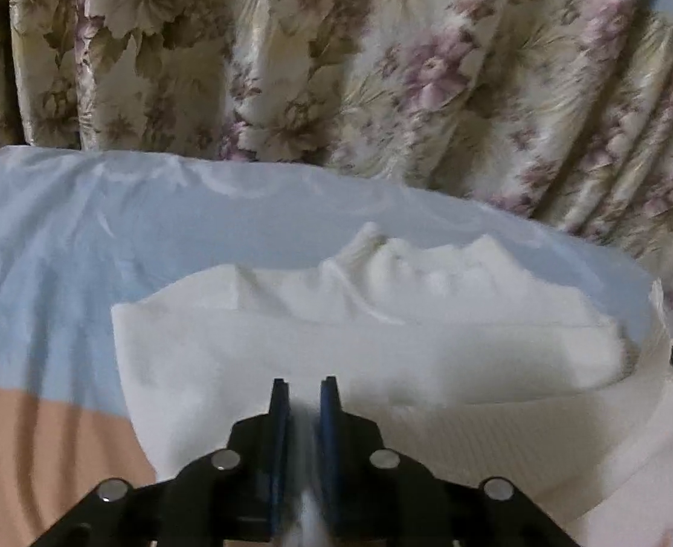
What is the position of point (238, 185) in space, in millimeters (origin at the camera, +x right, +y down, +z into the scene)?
(-80, -74, 296)

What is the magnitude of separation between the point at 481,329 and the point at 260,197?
7.67 inches

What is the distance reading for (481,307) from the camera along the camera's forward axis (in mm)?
267

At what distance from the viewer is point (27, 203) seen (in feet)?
0.693

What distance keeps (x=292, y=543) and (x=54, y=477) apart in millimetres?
118

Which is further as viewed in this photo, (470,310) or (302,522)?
(470,310)

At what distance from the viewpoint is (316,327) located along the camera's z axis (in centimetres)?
20.2

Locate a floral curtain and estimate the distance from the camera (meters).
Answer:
(302, 27), 0.396 meters

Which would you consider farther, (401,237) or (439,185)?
(439,185)

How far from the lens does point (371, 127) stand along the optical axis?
512 millimetres

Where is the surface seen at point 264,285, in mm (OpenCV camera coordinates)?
(-42, 7, 218)

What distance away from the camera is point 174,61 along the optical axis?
43.2 cm

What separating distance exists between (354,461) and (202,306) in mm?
142

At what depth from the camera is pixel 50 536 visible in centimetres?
4.1

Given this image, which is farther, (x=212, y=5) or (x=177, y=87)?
(x=177, y=87)

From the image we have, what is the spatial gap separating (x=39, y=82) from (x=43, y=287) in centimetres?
40.9

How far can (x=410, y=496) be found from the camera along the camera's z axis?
0.213ft

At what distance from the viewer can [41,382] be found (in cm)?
14.2

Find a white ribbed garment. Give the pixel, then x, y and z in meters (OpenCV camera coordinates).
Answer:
[362,353], at (0.014, 0.042, 0.194)
